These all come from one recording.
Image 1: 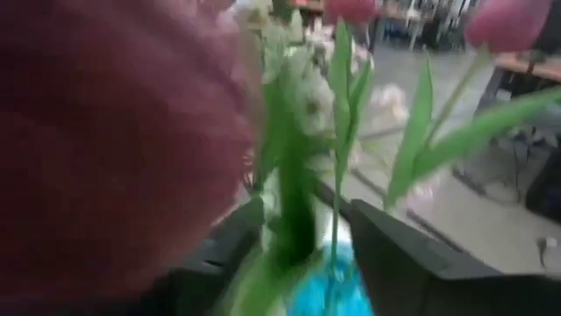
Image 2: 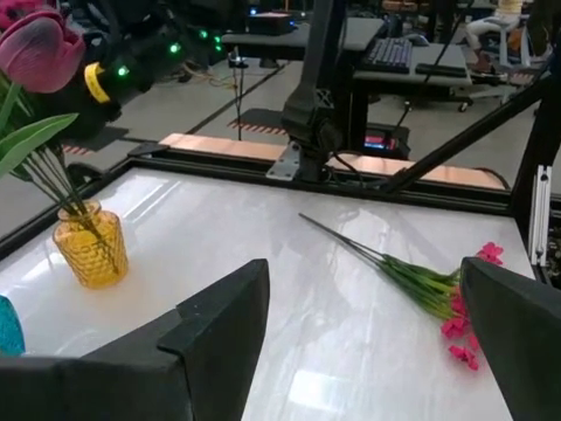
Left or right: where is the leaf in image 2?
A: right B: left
B
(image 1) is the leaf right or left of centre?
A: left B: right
B
